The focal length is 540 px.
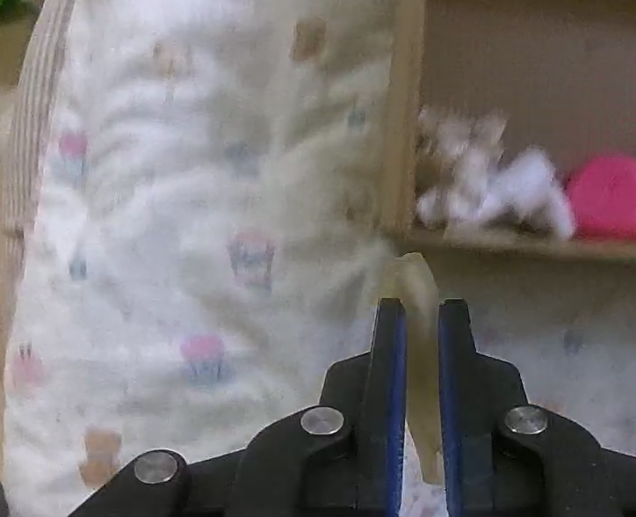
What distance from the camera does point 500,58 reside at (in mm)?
264

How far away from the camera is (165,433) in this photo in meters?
0.230

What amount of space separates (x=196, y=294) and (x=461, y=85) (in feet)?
0.558

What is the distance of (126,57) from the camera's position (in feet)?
0.898

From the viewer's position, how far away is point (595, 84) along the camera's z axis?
262 millimetres

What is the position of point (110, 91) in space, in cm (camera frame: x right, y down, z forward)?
(-11.7, -8.6, 27.3)

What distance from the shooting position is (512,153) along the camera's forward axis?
0.865 feet

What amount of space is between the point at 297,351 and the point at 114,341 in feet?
0.274

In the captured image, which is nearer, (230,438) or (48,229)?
(230,438)

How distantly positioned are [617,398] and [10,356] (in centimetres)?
29.4

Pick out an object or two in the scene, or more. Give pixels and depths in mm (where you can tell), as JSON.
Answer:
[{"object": "bed", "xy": [217, 65], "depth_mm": 283}, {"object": "open cardboard box", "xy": [410, 32]}]

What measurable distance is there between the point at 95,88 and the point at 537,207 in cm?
24.4

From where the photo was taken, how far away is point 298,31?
0.955 ft

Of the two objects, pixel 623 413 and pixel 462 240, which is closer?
pixel 462 240

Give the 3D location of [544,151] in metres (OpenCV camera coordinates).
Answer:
(0.118, -0.055, 0.263)

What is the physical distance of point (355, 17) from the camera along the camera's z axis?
296mm

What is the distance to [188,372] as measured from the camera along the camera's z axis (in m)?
0.237

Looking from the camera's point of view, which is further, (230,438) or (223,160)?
(223,160)
